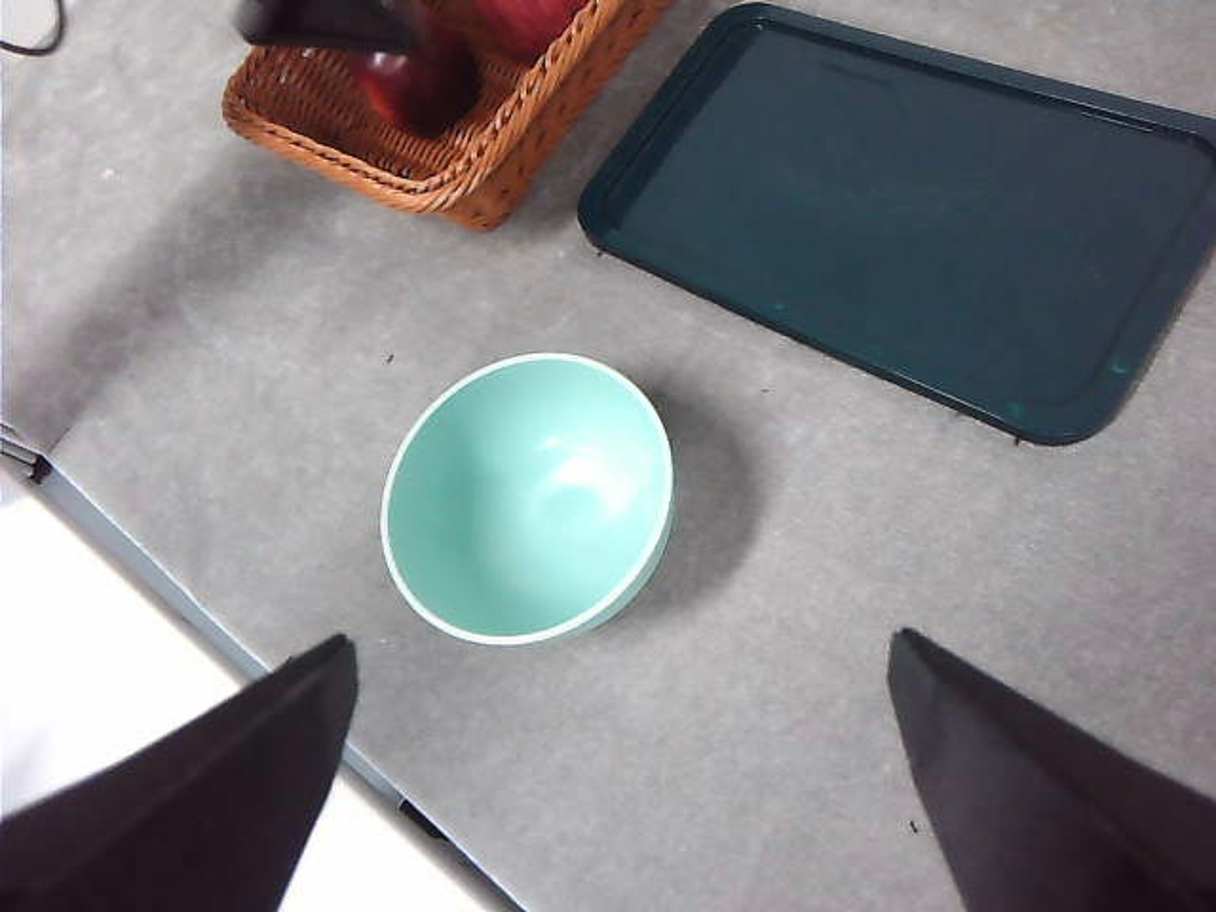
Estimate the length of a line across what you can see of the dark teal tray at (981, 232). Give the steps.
Real size ≈ 26.9 cm
Edges: (667, 81), (1176, 305)
Size in pixels = √((1176 − 667)² + (305 − 81)²) = 556 px
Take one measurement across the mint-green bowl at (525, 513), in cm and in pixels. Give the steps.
Real size ≈ 11.7 cm
Edges: (527, 356), (527, 641)
Size in pixels = 641 − 356 = 285 px
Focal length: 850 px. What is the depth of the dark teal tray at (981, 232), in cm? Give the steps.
Distance = focal length × real size / size in pixels = 850 × 26.9 / 556 = 41.1 cm
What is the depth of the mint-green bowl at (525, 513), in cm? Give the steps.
Distance = focal length × real size / size in pixels = 850 × 11.7 / 285 = 34.9 cm
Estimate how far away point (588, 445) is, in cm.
38.8
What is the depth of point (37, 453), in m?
0.495
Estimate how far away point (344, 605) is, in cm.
40.0
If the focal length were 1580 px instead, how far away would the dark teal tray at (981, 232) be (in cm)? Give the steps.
Distance = focal length × real size / size in pixels = 1580 × 26.9 / 556 = 76.4 cm
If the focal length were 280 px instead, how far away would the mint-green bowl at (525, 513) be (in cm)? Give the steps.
Distance = focal length × real size / size in pixels = 280 × 11.7 / 285 = 11.5 cm
